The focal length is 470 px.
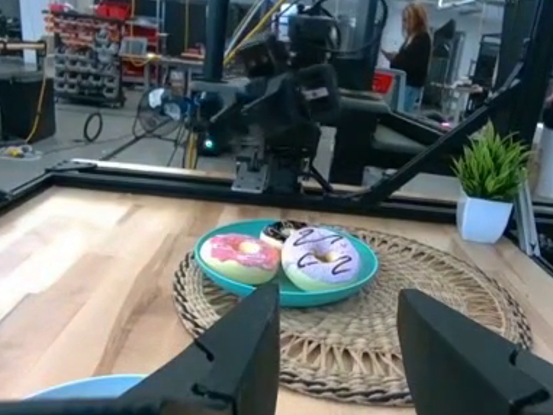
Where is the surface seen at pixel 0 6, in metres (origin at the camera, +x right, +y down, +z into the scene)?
(-2.178, -1.589, 3.898)

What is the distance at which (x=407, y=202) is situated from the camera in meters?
0.64

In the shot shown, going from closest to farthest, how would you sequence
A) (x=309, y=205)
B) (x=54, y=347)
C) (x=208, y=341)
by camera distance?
(x=208, y=341) → (x=54, y=347) → (x=309, y=205)

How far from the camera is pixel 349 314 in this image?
39.1cm

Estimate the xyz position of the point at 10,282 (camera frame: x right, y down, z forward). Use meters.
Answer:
(-0.225, 0.064, 0.408)

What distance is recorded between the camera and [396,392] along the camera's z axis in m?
0.31

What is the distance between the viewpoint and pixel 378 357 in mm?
347

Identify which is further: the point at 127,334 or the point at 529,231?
the point at 529,231

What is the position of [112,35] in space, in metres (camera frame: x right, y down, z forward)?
(-1.301, -1.367, 3.878)

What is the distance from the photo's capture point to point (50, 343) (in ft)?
1.12

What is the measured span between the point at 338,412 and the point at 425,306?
0.765 feet

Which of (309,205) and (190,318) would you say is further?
(309,205)

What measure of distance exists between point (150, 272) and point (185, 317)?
0.08m

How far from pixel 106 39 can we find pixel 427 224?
384.1 centimetres

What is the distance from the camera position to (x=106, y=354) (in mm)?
333

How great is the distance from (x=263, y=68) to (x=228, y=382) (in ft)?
1.65

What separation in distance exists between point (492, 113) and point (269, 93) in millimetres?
352

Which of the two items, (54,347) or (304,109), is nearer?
(54,347)

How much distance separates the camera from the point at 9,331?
0.35 metres

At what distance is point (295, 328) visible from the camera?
0.37m

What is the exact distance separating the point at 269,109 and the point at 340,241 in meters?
0.18

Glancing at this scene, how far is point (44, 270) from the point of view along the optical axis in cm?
42.8

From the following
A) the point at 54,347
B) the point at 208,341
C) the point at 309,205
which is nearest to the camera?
the point at 208,341
